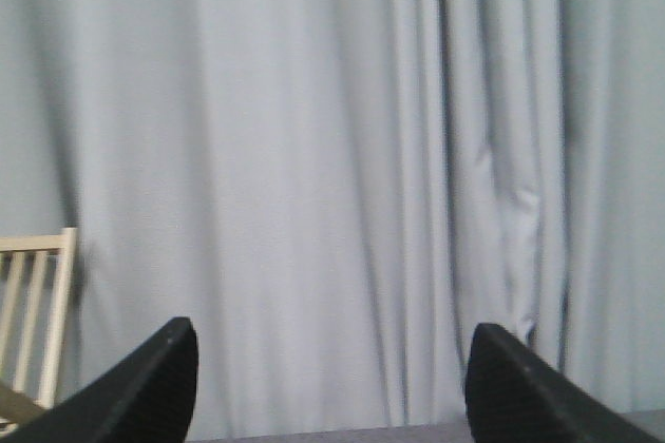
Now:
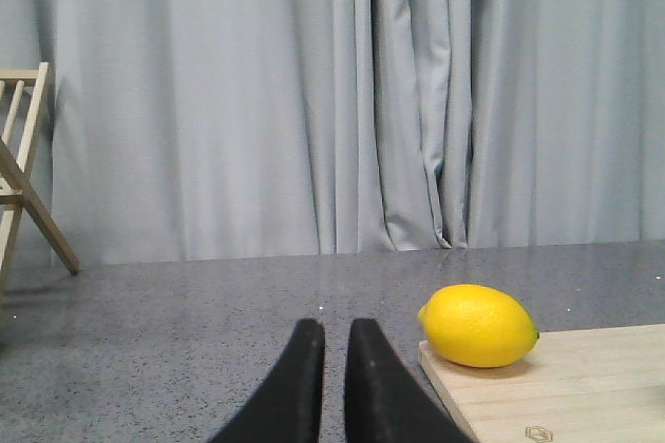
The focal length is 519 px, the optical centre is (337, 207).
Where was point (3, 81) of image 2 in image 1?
[24, 252]
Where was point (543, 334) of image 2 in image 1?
out of view
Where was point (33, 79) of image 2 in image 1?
[57, 249]
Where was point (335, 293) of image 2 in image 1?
out of view
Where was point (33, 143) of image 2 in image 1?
[55, 346]
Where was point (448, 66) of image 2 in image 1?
[538, 216]
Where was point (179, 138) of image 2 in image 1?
[221, 295]
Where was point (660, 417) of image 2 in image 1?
out of view
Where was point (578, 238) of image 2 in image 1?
out of view
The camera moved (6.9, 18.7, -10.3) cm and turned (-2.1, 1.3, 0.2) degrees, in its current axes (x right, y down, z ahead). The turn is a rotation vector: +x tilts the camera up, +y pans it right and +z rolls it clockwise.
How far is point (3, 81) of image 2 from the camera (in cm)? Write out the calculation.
Match in image 1: (24, 252)
Lens distortion: small
Corrected for the turn = (24, 252) rotated by (2.1, -1.3, -0.2) degrees = (9, 235)
Parallax in y = 235 - 81 = 154 px
Pixels from centre = 235 - 207 = 28 px
Depth = (focal length * move down - pixels from centre * move ahead) / parallax = (519 * 18.7 - 28 * (-10.3)) / 154 = (9705.3 - (-288.4)) / 154 = 9993.7 / 154 = 64.9 cm
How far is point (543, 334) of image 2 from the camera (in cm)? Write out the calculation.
Match in image 1: out of view, so can't triangulate
Depth ~ 48.4 cm
